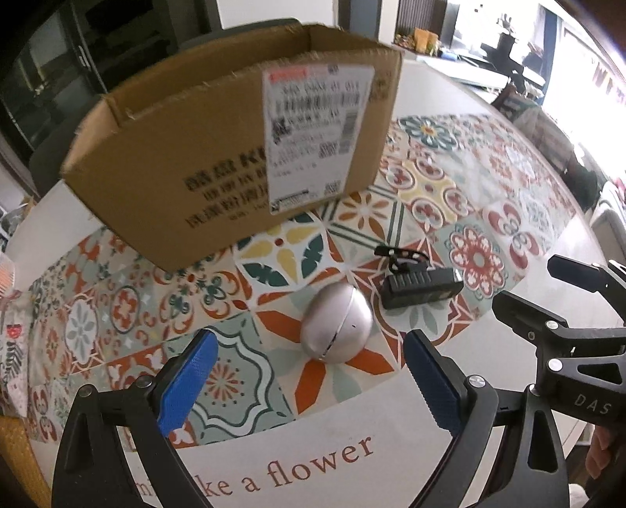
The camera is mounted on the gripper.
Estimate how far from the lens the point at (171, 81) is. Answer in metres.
0.159 m
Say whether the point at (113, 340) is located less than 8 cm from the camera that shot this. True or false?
false
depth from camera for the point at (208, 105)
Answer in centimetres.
9.8 cm
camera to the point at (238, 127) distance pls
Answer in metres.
0.120 m
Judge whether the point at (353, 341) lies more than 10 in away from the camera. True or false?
false
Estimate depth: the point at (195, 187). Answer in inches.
5.6 in
